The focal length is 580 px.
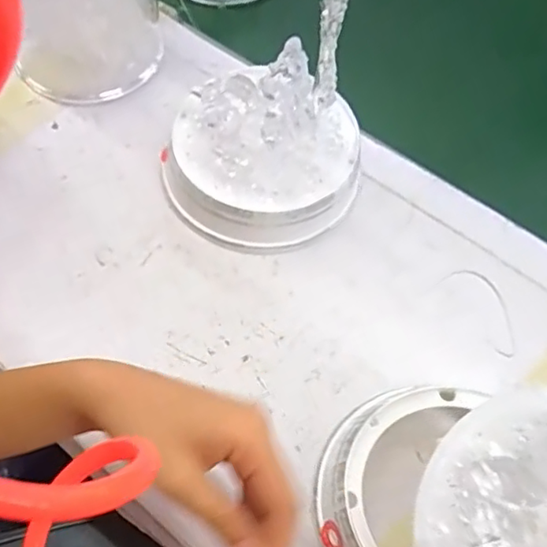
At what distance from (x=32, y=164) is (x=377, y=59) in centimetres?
48.2

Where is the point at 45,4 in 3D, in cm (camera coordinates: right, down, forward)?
(-18.0, -20.7, 45.4)

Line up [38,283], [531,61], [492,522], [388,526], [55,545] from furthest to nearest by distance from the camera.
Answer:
1. [531,61]
2. [55,545]
3. [38,283]
4. [388,526]
5. [492,522]

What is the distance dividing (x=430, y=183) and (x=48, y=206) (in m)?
0.299

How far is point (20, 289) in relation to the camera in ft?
1.336

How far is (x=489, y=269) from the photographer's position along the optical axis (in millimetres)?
467

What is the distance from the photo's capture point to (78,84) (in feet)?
1.613

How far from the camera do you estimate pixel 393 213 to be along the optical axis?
484 millimetres

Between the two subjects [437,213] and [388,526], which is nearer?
[388,526]

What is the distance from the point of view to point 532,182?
787mm

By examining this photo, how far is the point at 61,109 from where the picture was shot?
0.497 meters

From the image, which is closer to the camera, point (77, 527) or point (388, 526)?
point (388, 526)

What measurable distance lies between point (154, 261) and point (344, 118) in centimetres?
17.4

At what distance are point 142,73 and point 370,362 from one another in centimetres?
30.4

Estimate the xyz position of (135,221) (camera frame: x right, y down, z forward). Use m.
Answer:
(-0.109, -0.039, 0.448)

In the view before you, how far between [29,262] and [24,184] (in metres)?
0.073

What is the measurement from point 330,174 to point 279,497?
257 millimetres

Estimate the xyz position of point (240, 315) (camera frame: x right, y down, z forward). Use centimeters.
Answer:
(-2.7, 3.1, 42.0)

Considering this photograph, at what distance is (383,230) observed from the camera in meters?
0.473

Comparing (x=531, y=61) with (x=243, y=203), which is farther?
(x=531, y=61)

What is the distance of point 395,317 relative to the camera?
43.6 cm

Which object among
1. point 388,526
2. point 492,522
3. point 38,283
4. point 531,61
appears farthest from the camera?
point 531,61

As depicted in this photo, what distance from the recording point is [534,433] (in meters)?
0.275
